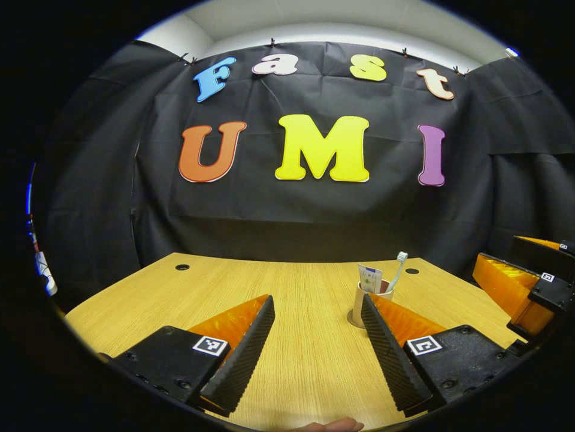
Input: checking depth order, the wood-grain desktop seen at 310,288 or the round coaster seen at 353,318 nearer the camera? Answer in JSON.
Output: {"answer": "round coaster"}
Input: How far is the surface at 245,99 from me, looking through this camera? (Unit: cm) Answer in JSON.
Output: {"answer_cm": 59.0}
Input: Which is farther out, the surface at 345,351 or the surface at 262,92? Answer in JSON.
Output: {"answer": "surface at 262,92"}
Input: What's the distance from my viewpoint to the surface at 405,215? (Unit: cm) Answer in JSON.
Output: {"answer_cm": 55.9}
